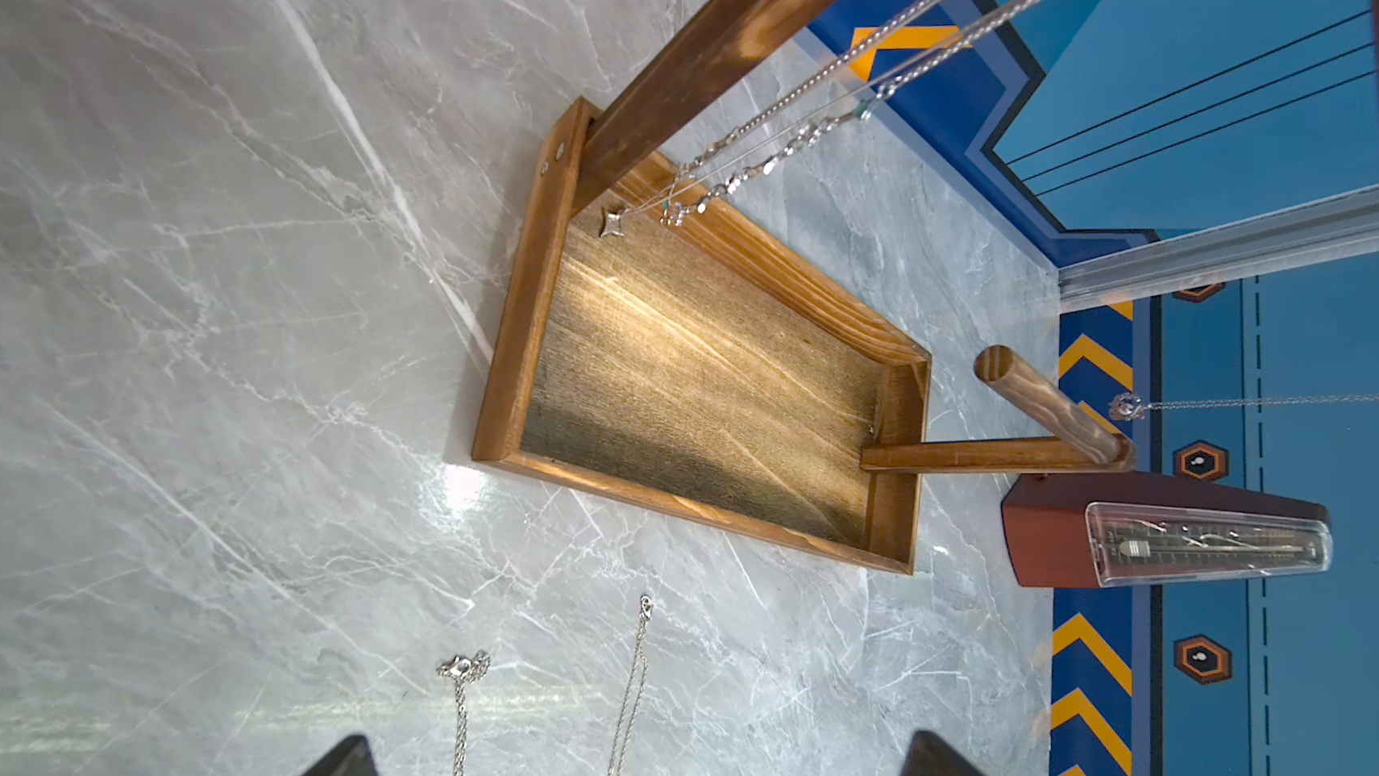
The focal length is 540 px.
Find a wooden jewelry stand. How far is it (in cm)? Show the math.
Position in the image: (699, 385)
Edge pixels: (597, 110), (872, 567)
Span in pixels = √((872 − 597)² + (567 − 110)²) = 533 px
Actual span ≈ 27.9 cm
Distance = focal length × actual span / span in pixels = 540 × 27.9 / 533 = 28.3 cm
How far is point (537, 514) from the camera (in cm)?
25.1
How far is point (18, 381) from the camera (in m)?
0.158
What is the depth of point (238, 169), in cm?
18.9
